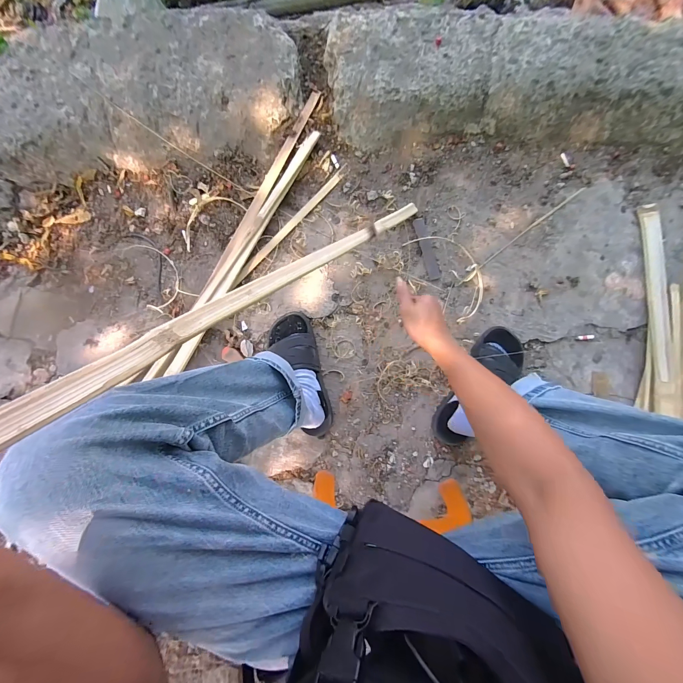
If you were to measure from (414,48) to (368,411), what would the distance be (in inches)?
31.37

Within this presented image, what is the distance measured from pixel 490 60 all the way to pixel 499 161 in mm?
192

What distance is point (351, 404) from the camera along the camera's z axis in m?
0.71

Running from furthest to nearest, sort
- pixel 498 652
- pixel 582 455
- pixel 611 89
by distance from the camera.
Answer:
pixel 611 89 → pixel 582 455 → pixel 498 652

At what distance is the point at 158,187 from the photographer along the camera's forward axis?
75.1 centimetres

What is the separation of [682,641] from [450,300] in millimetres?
609

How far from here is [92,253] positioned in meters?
0.76

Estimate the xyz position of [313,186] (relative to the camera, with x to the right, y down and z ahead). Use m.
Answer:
(-0.069, -0.382, 0.748)

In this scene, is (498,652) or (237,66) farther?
(237,66)

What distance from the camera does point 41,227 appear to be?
2.465 feet

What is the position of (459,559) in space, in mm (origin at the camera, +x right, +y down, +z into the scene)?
(122, 227, 316)

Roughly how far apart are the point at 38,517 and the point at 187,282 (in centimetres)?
60.8

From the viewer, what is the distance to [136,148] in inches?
28.29

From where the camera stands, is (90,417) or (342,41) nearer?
(90,417)

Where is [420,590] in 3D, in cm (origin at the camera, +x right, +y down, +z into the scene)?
(6.4, 20.4, 24.9)

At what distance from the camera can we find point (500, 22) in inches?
25.27

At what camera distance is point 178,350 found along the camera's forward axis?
689 millimetres

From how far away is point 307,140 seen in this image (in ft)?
2.38

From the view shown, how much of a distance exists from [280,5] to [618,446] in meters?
1.18

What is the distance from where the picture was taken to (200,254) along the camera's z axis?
0.74 meters

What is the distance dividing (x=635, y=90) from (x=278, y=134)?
0.77 metres

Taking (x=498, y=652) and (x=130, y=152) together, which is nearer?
(x=498, y=652)

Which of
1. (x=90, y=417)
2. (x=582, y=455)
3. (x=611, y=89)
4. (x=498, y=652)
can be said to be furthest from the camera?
(x=611, y=89)
